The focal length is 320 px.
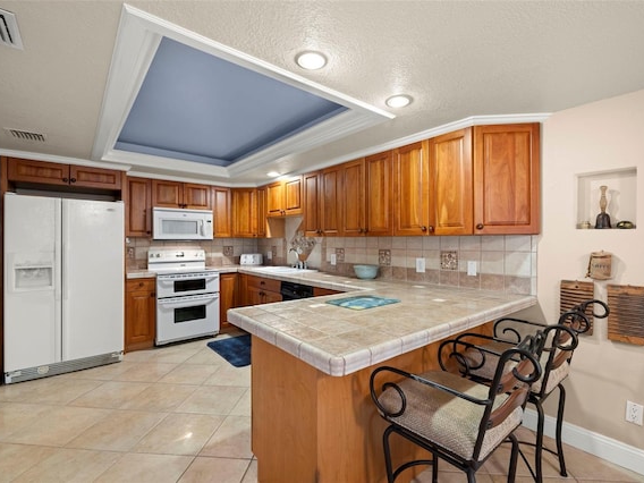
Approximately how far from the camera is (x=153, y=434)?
2.16m

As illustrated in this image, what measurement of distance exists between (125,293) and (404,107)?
353 centimetres

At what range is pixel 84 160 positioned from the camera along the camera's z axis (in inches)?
135

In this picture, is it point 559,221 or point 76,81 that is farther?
point 559,221

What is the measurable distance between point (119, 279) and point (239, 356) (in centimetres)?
153

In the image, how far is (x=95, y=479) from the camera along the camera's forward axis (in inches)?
69.5

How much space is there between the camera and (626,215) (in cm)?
189

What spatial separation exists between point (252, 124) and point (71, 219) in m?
2.01

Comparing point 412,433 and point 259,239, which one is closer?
point 412,433

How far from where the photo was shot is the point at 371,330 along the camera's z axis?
141 centimetres

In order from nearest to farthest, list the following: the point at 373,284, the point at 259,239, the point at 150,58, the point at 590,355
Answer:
the point at 150,58
the point at 590,355
the point at 373,284
the point at 259,239

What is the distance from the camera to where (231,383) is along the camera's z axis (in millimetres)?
2904

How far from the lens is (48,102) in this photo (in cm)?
202

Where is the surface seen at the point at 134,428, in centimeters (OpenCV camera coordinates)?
(-130, 129, 223)

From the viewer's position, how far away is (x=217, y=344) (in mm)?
4023

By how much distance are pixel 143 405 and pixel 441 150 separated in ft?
10.1

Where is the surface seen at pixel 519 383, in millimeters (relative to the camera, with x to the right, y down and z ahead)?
(764, 547, 1202)

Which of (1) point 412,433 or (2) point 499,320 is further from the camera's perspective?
(2) point 499,320

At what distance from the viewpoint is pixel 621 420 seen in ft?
6.04

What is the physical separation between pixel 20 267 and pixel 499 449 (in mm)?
4109

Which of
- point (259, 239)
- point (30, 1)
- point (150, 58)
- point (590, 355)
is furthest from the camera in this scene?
point (259, 239)

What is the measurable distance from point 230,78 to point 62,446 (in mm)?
2613

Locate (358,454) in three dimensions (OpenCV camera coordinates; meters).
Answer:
(0.17, 0.96, 1.42)
